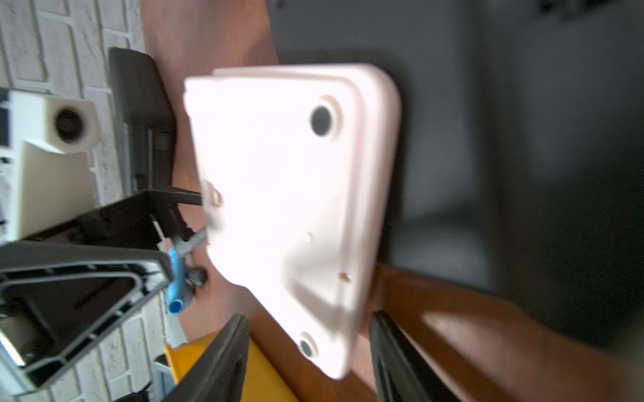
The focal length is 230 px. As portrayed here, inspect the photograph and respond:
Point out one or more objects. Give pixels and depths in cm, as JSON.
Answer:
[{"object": "calculator", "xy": [297, 209], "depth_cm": 9.2}]

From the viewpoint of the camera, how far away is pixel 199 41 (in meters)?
0.227

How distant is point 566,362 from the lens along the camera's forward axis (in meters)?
0.061

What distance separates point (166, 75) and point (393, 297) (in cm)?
40.3

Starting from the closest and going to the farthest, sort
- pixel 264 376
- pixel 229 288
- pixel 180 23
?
1. pixel 264 376
2. pixel 229 288
3. pixel 180 23

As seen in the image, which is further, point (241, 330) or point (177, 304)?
point (177, 304)

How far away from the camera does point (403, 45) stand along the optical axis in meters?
0.062

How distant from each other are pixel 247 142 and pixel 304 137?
3.8 centimetres

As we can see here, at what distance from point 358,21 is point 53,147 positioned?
185 mm

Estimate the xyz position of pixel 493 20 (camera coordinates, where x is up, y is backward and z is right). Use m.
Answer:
(0.037, -0.050, 0.041)

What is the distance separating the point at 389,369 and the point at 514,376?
38 millimetres

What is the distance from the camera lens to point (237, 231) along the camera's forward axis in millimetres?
134

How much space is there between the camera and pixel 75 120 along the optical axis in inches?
5.80

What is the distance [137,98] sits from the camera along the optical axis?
313 millimetres

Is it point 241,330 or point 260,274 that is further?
point 260,274

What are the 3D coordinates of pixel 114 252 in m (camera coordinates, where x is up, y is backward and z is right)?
(-0.027, -0.116, -0.101)

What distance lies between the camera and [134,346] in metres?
0.631

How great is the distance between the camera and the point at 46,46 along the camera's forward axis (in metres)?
0.434
